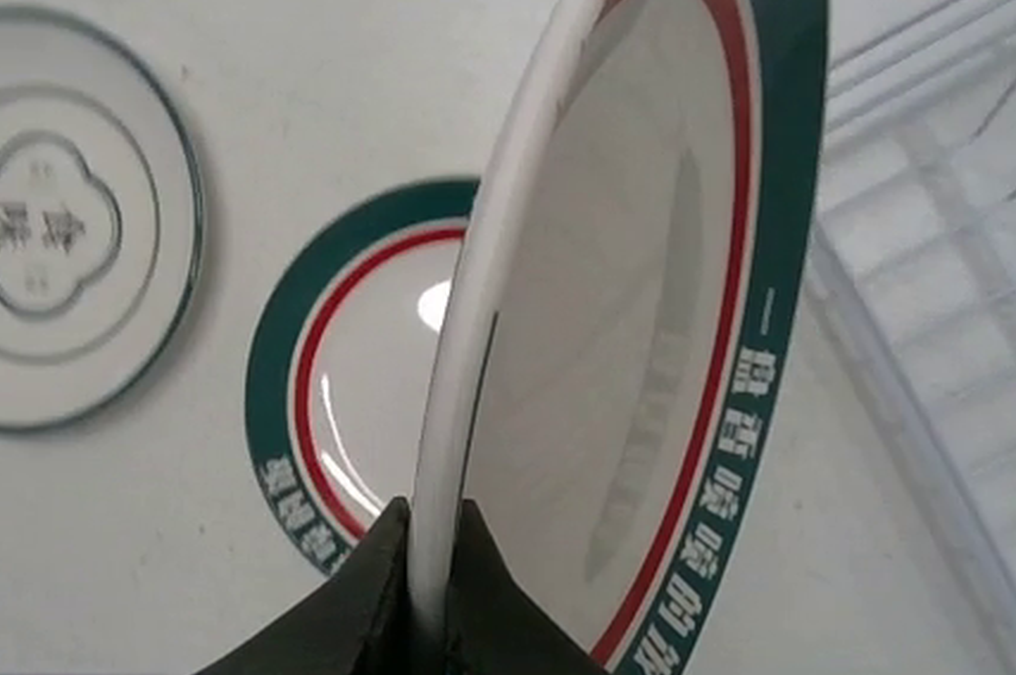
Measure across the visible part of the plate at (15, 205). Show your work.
Physical size: about 20.6 cm
Opposite edges: (15, 8), (15, 429)
Apparent size = 429 - 8 = 421 px
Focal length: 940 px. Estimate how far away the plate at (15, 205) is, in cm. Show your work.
Depth = focal length * physical size / apparent size = 940 * 20.6 / 421 = 46.0 cm
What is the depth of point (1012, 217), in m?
0.378
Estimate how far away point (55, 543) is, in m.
0.467
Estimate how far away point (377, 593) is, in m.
0.102
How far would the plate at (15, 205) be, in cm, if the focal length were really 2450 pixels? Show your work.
Depth = focal length * physical size / apparent size = 2450 * 20.6 / 421 = 119.9 cm
